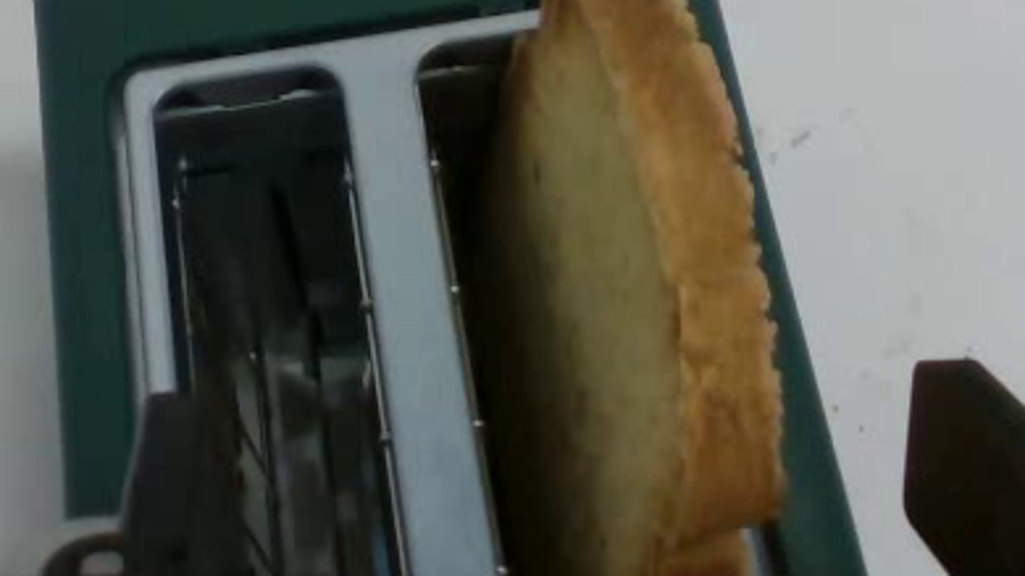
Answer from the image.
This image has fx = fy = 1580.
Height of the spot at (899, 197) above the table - 0.0 centimetres
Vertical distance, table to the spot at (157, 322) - 15.4 centimetres
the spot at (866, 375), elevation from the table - 0.0 centimetres
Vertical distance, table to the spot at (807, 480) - 15.5 centimetres
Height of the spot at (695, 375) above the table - 20.4 centimetres
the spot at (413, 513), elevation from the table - 15.7 centimetres
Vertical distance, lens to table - 40.5 centimetres
